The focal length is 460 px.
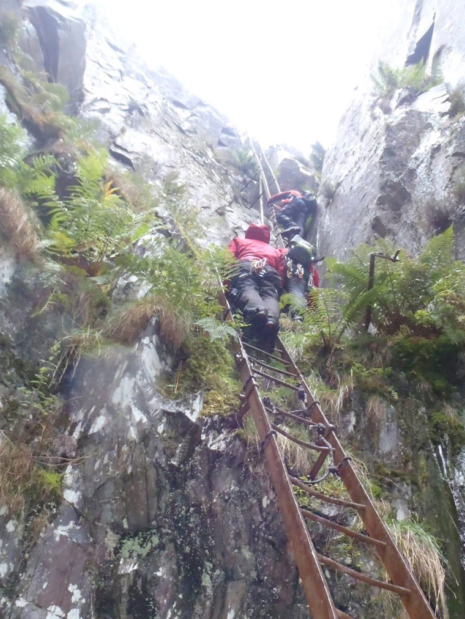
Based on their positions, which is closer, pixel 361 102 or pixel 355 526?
pixel 355 526

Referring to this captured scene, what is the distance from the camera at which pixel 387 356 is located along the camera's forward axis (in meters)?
4.83

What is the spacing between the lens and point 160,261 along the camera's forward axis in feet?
16.3

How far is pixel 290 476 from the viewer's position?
3386 millimetres

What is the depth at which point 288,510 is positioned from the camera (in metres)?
2.99

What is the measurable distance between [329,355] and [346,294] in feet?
2.39

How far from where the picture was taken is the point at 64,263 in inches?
186

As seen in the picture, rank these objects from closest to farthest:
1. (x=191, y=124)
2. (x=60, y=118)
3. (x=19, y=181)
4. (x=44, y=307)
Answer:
1. (x=44, y=307)
2. (x=19, y=181)
3. (x=60, y=118)
4. (x=191, y=124)

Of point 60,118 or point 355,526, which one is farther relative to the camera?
point 60,118

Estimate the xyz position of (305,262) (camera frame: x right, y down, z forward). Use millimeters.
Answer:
(1205, -773, 7601)

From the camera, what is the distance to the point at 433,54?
10.4 metres

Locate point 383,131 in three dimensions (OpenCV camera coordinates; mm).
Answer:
(3029, -3569, 9221)

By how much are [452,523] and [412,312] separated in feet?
7.06

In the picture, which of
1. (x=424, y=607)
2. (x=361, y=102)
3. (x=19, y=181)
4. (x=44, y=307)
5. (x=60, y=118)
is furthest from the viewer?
(x=361, y=102)

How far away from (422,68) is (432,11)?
102 inches

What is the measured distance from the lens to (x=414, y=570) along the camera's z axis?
3.07 meters

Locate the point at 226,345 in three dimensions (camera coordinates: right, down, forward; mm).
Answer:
(-62, 388, 4944)

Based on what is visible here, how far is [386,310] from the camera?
16.4 feet

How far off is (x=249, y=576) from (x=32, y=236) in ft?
11.7

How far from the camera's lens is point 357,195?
8959 millimetres

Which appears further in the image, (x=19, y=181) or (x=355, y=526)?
(x=19, y=181)

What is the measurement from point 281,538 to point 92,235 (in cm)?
332

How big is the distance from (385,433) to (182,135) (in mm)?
10954
